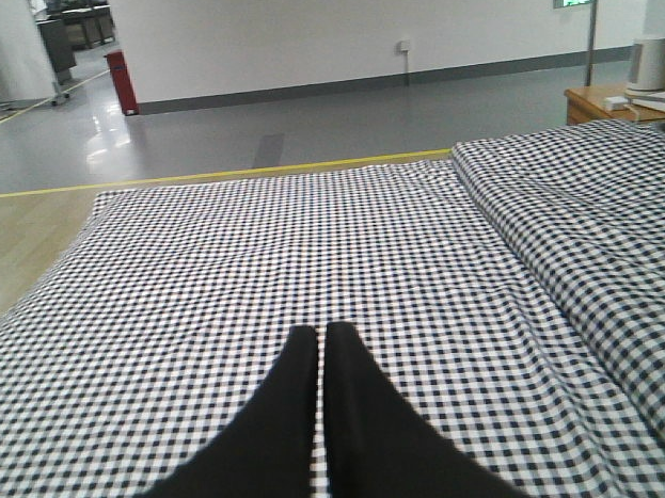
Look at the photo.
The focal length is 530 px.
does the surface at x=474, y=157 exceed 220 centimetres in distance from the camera no
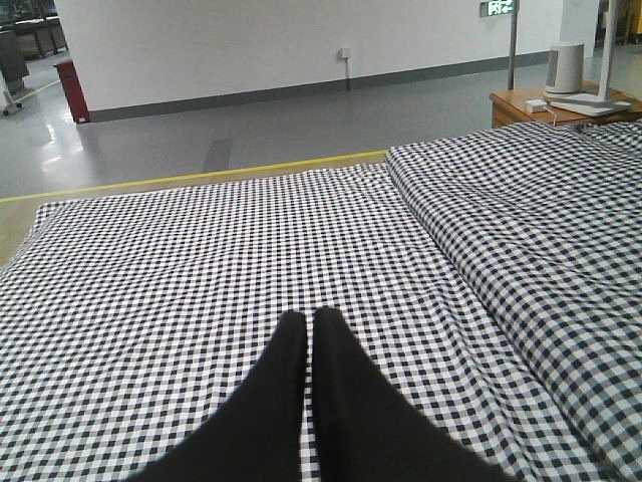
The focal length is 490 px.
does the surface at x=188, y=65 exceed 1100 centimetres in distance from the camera no
